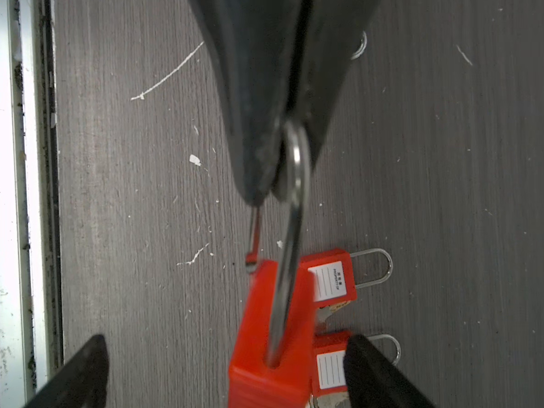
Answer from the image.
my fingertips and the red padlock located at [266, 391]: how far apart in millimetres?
27 millimetres
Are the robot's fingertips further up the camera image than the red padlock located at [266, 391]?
yes
